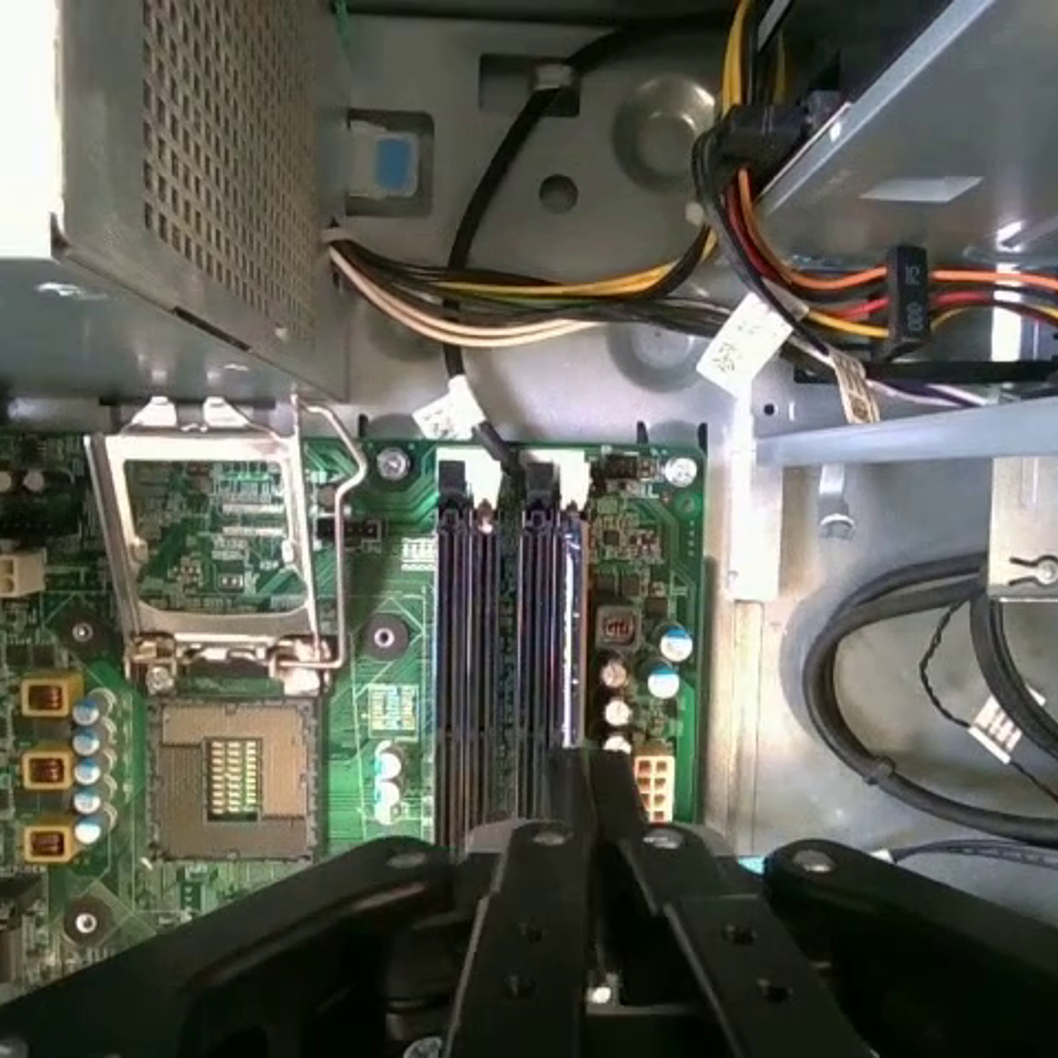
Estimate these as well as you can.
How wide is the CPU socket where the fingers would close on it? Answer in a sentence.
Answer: The CPU socket is approximately 1.5 inches in width.
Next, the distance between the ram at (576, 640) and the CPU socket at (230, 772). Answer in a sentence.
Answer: The distance from the ram to the CPU socket is 3.7 inches.
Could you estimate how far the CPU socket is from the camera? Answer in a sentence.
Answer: The range from the camera to the CPU socket is 8.6 inches.
